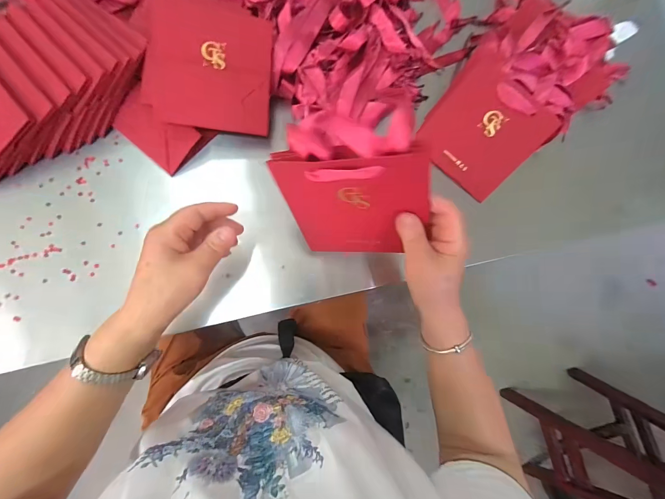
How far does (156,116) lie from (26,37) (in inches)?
6.81

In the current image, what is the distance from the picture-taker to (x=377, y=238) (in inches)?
12.42

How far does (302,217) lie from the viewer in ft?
1.013

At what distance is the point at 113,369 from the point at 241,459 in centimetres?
13.0

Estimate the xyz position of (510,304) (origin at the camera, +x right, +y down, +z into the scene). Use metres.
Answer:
(0.858, 0.264, 1.370)

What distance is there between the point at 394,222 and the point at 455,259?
0.218 feet

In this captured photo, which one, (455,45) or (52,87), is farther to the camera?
(455,45)

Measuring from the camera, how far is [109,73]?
35.2 centimetres

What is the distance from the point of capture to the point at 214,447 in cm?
24.4

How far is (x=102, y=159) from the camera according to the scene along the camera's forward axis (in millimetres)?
386

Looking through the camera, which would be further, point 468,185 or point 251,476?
point 468,185

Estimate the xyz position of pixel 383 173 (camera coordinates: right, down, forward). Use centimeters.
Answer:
(4.2, -6.3, 23.5)

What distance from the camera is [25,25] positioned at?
1.151ft

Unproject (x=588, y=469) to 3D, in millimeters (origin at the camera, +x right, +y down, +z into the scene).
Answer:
(824, 707, 914)

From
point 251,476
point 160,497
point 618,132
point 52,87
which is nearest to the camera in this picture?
point 160,497

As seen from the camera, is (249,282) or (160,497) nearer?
(160,497)

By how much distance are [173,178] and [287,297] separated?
0.827 ft

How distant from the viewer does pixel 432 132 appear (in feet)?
1.391

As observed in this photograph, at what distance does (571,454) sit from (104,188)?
4.755 feet

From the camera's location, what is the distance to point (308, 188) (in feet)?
0.890

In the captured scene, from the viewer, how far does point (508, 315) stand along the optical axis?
137.3 centimetres

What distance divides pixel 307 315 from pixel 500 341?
127.4 cm

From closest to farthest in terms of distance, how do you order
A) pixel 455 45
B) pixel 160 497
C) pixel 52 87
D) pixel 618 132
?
pixel 160 497
pixel 52 87
pixel 618 132
pixel 455 45
